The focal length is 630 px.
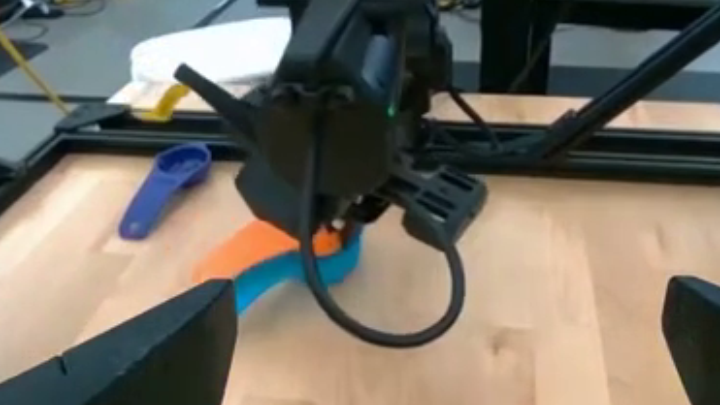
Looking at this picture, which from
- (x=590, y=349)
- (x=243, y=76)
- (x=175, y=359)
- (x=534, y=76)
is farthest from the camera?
(x=243, y=76)

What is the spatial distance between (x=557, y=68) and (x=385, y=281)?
63.8 cm

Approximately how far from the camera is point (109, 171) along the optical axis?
2.174ft

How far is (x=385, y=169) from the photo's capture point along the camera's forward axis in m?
0.285

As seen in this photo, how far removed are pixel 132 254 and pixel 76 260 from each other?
4.6cm

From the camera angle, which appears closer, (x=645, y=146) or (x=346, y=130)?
(x=346, y=130)

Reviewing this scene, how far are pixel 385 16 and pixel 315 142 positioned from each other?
0.069m

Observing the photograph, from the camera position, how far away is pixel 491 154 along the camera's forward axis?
61.5 centimetres

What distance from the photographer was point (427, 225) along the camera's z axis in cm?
36.3

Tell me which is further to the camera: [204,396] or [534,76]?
[534,76]

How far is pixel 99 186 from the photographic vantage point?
639 millimetres

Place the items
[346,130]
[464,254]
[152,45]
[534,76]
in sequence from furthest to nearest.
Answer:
[152,45] → [534,76] → [464,254] → [346,130]

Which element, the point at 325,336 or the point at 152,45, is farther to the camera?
the point at 152,45

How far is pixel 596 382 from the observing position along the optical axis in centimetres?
40.4

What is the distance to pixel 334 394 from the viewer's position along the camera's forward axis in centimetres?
41.3

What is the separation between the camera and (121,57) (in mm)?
3303

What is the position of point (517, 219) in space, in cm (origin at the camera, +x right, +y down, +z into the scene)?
(14.0, 1.6, 55.3)

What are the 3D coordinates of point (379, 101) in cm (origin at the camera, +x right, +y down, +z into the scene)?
(0.9, -4.3, 26.9)

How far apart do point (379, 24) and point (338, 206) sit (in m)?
0.100

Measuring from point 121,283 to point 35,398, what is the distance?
480mm

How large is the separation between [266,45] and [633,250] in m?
1.228

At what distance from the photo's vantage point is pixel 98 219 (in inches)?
23.30

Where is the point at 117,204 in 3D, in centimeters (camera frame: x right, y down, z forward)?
(-23.0, 0.2, 61.1)
